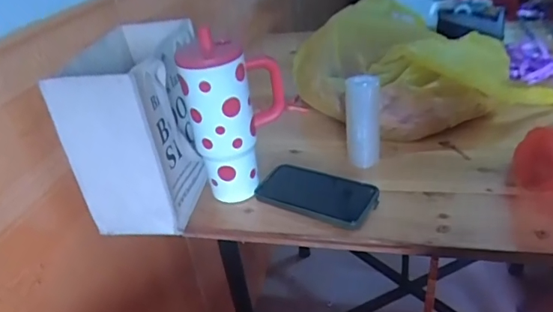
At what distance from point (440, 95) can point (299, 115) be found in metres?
0.270

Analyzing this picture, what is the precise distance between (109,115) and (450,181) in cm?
45.4

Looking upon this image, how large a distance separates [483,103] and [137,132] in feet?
1.859

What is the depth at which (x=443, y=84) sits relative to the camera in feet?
2.316

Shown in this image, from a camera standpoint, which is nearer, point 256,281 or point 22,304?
point 22,304

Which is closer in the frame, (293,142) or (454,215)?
(454,215)

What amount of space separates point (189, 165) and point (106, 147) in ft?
0.449

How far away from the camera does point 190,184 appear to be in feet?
2.175

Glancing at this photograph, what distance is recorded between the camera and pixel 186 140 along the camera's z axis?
0.632m

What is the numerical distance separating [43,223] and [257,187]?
304mm

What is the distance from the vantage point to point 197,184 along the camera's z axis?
672 mm

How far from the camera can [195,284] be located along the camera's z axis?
967 millimetres

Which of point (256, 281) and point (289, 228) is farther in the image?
point (256, 281)

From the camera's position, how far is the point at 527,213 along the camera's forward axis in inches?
21.80

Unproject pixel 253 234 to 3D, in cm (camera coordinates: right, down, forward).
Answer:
(-3.0, 10.1, 59.1)

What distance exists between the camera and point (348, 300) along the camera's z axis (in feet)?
4.535

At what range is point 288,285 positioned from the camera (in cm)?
144.5

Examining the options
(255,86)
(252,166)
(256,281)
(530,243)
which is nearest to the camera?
(530,243)

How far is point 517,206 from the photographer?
568 millimetres

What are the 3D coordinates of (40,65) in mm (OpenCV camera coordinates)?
(-297, -113, 572)

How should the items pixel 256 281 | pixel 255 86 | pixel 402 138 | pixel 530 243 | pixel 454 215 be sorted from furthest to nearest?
pixel 256 281, pixel 255 86, pixel 402 138, pixel 454 215, pixel 530 243

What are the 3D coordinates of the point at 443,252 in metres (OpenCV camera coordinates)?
(0.196, 0.113, 0.536)

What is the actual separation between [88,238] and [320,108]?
441 mm
